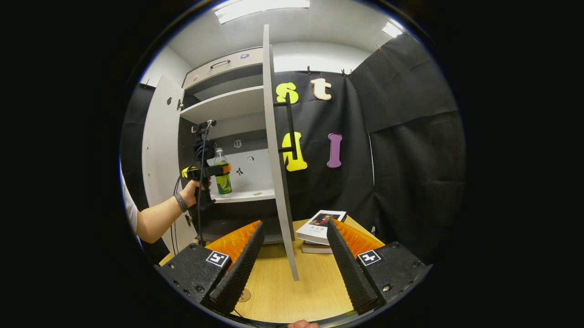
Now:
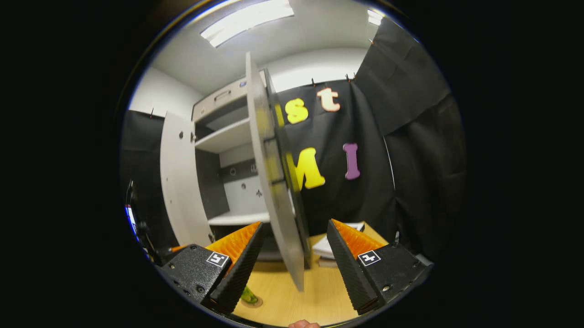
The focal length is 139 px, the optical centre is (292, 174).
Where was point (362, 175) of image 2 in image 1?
[342, 165]
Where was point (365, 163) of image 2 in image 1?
[347, 154]
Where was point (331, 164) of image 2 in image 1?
[314, 150]
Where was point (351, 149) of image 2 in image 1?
[335, 139]
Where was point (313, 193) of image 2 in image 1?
[293, 176]
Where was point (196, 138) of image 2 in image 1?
[183, 106]
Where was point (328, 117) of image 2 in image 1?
[318, 105]
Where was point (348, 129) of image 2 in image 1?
[336, 120]
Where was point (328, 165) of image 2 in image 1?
[311, 151]
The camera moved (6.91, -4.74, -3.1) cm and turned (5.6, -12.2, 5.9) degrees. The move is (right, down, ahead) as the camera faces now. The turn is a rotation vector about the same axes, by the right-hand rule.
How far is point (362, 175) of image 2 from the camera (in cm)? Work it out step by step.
In image 1: (342, 165)
Lens distortion: too large to triangulate
Depth ~ 100.7 cm
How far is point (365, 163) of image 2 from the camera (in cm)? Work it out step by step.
In image 1: (347, 154)
Lens distortion: too large to triangulate
Depth ~ 100.5 cm
